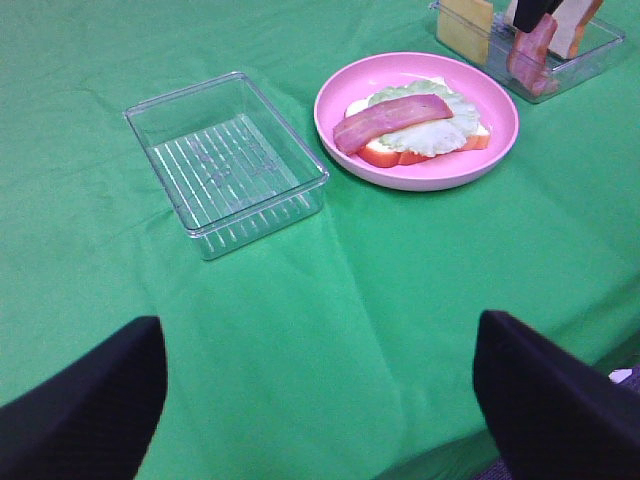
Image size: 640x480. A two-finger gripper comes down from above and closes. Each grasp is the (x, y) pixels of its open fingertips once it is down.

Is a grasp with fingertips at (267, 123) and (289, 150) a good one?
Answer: No

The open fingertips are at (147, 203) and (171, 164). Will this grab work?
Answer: No

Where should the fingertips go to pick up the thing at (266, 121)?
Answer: [[256, 143], [299, 130]]

